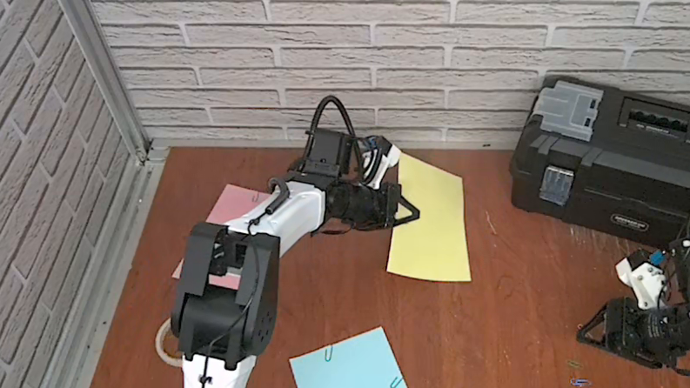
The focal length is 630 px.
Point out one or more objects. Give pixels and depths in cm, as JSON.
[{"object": "black plastic toolbox", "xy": [567, 122], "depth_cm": 102.5}]
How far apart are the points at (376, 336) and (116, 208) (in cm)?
57.4
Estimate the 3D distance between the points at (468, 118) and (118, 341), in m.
0.723
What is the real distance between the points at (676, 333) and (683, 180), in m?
0.310
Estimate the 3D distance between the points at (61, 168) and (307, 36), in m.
0.452
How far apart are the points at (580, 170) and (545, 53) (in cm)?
24.6
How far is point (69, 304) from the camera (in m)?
1.033
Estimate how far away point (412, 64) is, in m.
1.134
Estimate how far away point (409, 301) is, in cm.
101.2
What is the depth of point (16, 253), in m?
0.882
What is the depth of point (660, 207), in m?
0.991
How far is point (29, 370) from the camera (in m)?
0.921
